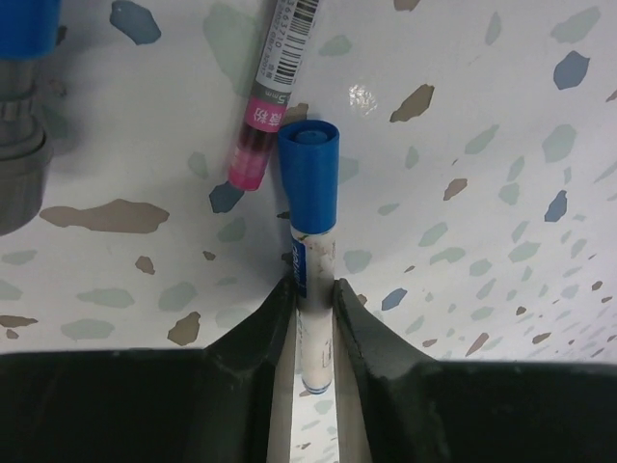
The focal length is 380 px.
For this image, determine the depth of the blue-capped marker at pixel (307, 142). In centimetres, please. 10.1 cm
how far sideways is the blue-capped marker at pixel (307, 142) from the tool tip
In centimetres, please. 0.1 cm left
